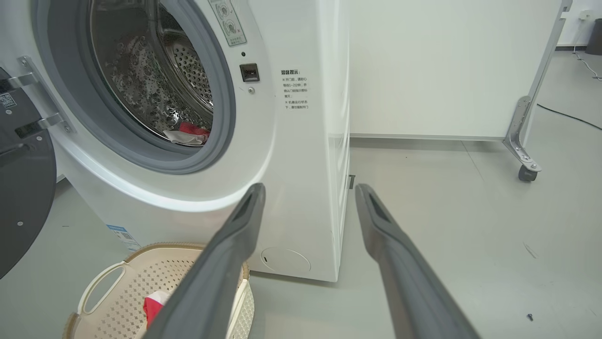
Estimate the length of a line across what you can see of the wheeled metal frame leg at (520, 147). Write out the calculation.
Actual size ≈ 22.9 cm
Endpoints: (515, 108), (525, 180)
Apparent size = √((525 - 515)² + (180 - 108)²) = 73 px
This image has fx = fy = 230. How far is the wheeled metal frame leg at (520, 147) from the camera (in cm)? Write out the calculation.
Distance = focal length · actual size / apparent size = 230 · 22.9 / 73 = 72.2 cm
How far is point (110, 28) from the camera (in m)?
0.421
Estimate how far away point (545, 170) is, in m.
0.735
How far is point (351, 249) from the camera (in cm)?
57.1
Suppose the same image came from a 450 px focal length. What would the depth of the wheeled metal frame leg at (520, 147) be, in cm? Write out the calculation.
Distance = focal length · actual size / apparent size = 450 · 22.9 / 73 = 141.2 cm
